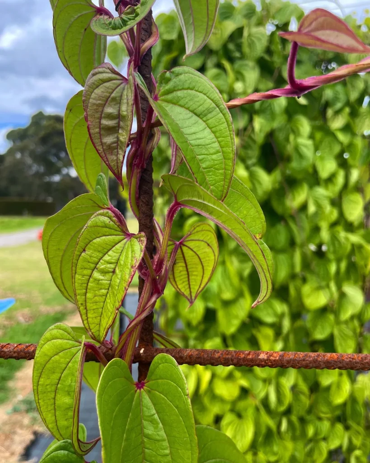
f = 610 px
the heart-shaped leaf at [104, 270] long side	3.0 inches
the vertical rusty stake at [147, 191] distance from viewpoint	17.0 inches
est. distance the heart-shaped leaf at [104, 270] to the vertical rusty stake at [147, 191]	3.3 inches
